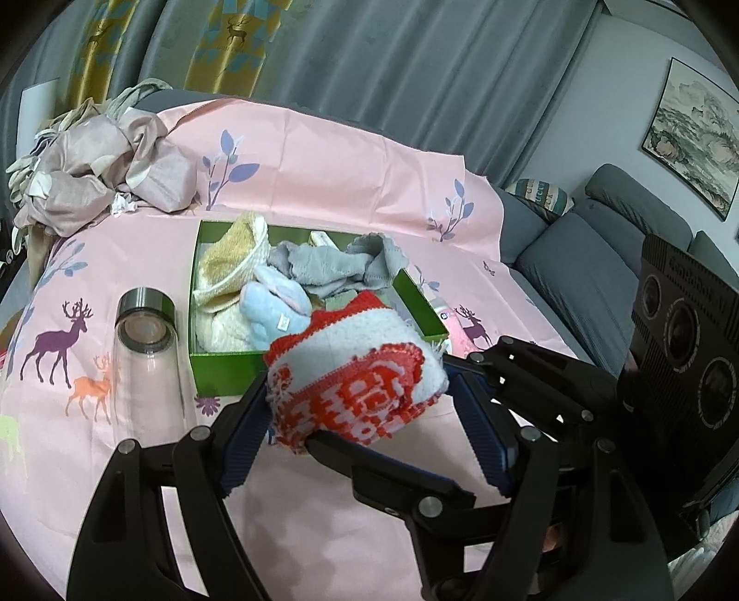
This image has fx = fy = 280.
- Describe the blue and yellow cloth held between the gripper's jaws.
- The cloth held in the gripper is red and white, not blue and yellow.
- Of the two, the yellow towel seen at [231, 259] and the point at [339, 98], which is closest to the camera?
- the yellow towel seen at [231, 259]
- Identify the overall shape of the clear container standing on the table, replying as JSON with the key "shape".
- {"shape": "cylinder"}
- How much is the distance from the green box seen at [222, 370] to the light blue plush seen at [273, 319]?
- 2.4 inches
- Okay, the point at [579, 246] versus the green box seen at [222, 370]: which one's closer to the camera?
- the green box seen at [222, 370]
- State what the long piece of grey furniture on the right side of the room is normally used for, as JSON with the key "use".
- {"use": "sitting"}
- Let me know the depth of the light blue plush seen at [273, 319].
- 8.7 inches
